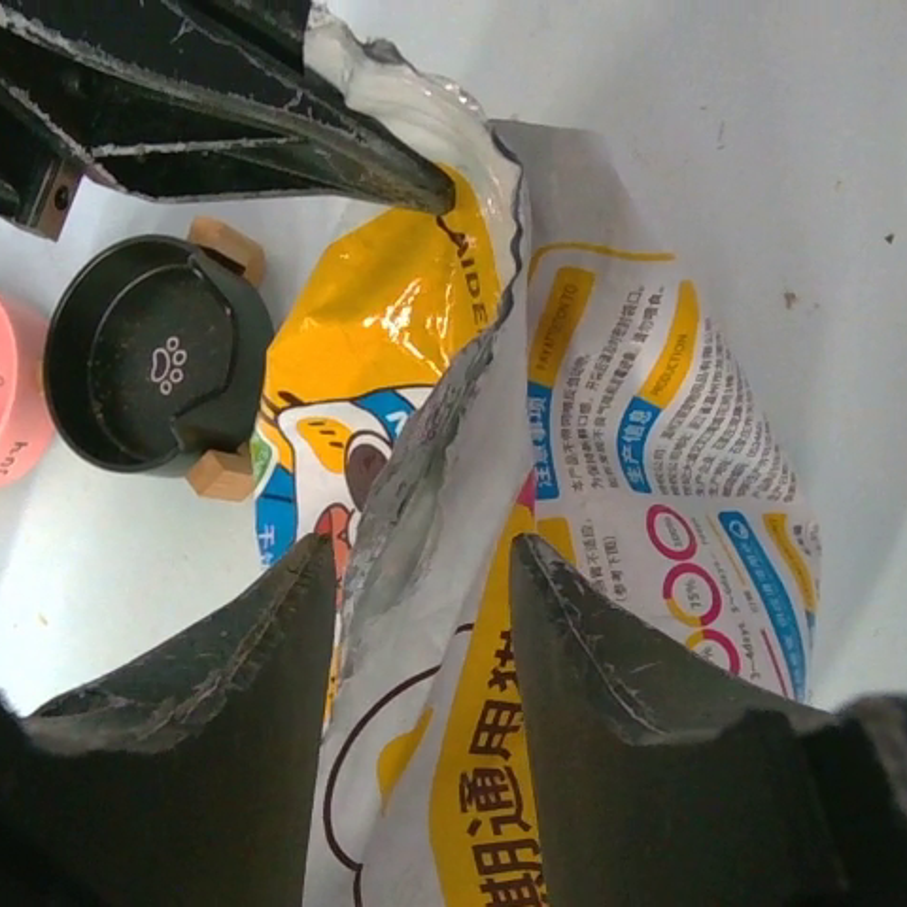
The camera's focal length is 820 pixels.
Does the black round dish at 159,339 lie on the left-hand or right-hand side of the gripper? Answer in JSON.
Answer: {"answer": "left"}
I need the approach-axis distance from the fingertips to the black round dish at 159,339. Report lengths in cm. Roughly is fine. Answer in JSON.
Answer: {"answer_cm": 26}
